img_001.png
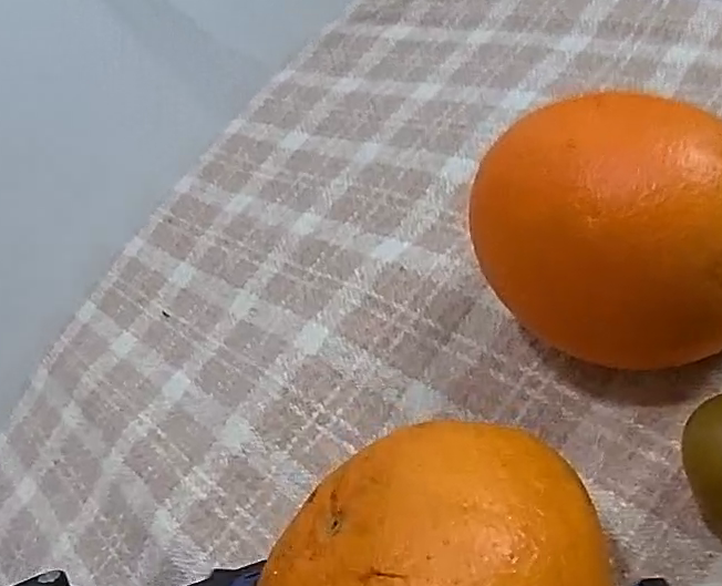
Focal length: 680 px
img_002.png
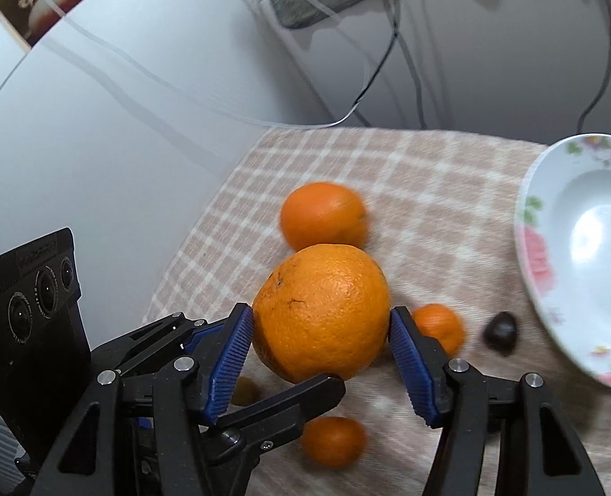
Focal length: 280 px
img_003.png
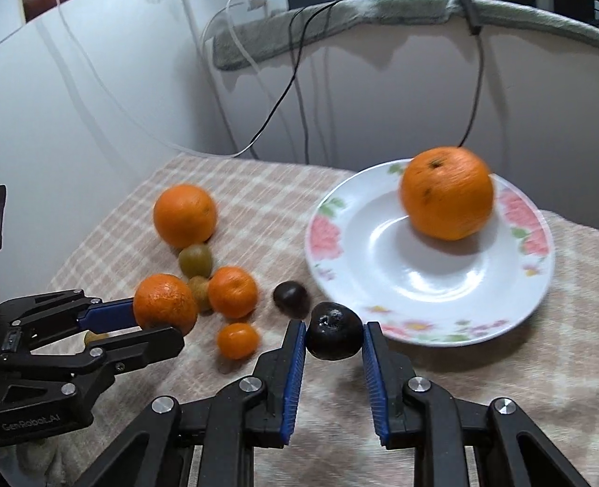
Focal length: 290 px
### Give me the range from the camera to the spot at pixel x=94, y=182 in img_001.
317 mm

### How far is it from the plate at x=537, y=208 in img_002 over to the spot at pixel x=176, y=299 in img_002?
383 mm

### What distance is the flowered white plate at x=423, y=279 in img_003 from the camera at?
184 mm

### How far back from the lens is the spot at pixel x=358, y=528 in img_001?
109 mm

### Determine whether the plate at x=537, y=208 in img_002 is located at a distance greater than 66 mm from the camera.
Yes

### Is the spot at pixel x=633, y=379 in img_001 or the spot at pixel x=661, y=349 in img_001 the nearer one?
The spot at pixel x=661, y=349 in img_001

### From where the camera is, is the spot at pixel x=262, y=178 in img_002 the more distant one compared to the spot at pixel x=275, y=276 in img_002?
Yes

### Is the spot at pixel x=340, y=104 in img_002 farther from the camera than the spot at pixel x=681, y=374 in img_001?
Yes

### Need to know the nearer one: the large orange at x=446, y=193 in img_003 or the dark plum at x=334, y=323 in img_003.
The dark plum

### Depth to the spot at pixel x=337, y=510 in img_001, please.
118 mm

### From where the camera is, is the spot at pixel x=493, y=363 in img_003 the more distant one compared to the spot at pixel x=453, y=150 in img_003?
No

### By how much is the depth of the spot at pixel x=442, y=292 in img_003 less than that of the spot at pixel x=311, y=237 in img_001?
82 mm

